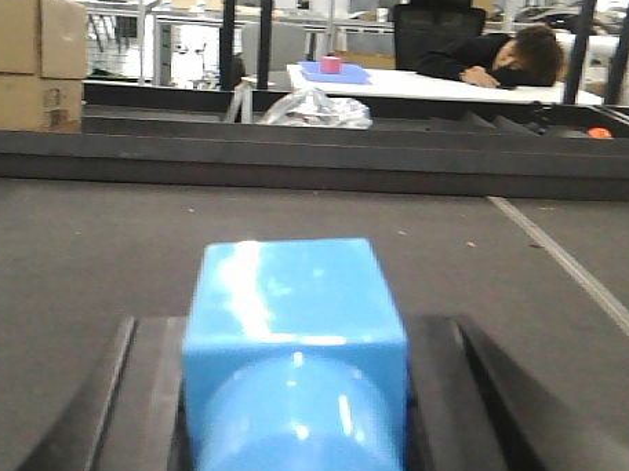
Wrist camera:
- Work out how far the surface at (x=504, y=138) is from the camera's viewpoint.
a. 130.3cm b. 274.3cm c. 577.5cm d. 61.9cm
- a
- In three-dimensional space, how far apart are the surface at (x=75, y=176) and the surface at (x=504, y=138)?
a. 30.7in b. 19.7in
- a
